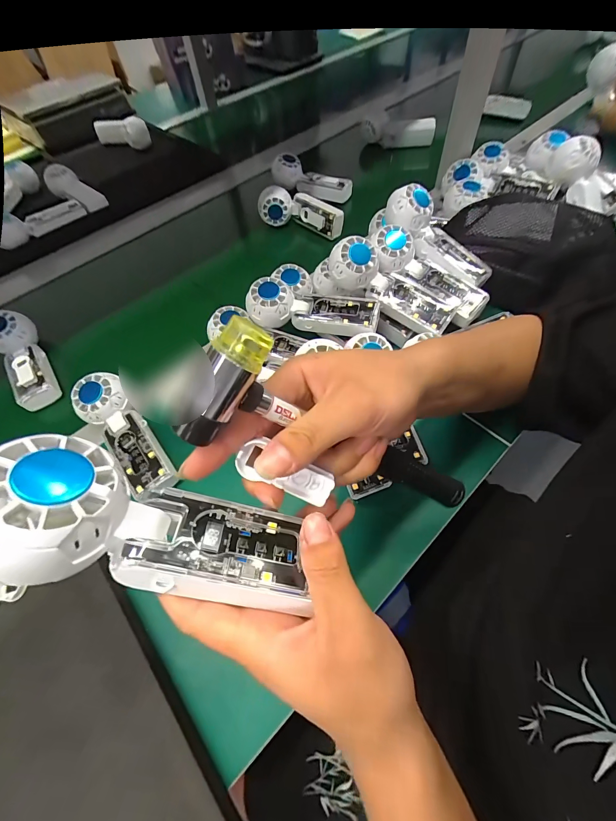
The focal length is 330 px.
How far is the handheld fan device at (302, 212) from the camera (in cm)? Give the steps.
Edges: (258, 201), (343, 225)
Actual size ~ 16.6 cm
Size in the image = sqrt((343 - 258)**2 + (225 - 201)**2) = 88 px
Depth = focal length * actual size / size in the image = 330 * 16.6 / 88 = 62.3 cm
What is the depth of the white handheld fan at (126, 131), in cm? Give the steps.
Edges: (97, 138), (149, 131)
Actual size ~ 13.3 cm
Size in the image = sqrt((149 - 97)**2 + (138 - 131)**2) = 52 px
Depth = focal length * actual size / size in the image = 330 * 13.3 / 52 = 84.4 cm
